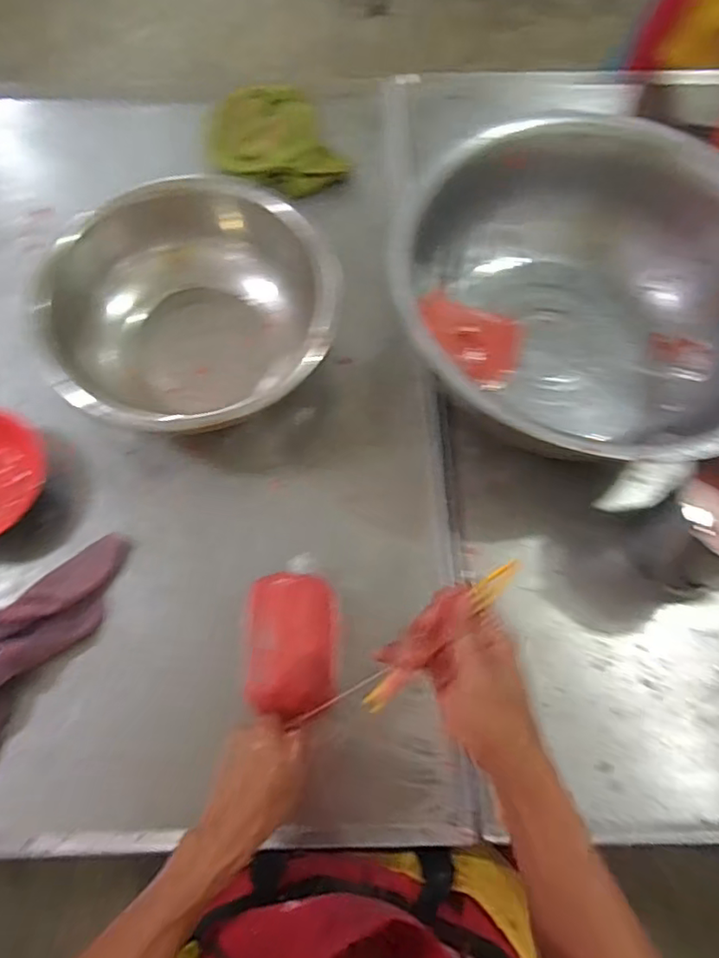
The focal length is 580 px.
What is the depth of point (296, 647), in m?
0.557
